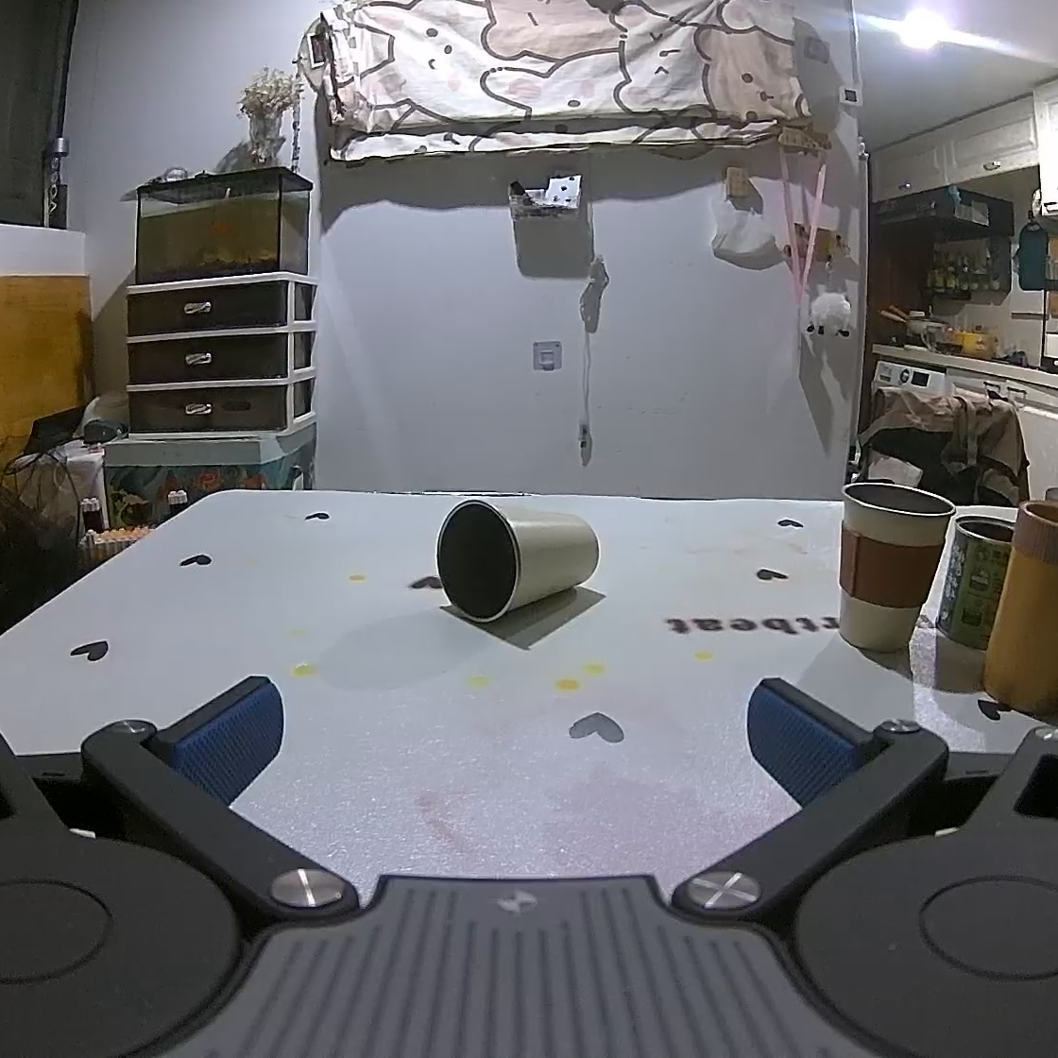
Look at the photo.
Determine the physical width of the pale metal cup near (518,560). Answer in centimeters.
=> 7.7 cm.
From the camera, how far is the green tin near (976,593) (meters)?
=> 0.416 m.
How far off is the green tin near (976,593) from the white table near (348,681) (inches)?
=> 16.6 in.
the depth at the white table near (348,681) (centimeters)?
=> 39.5 cm.
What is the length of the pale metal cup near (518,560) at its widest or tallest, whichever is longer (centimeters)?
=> 11.2 cm.
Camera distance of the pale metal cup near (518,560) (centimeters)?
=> 44.7 cm.
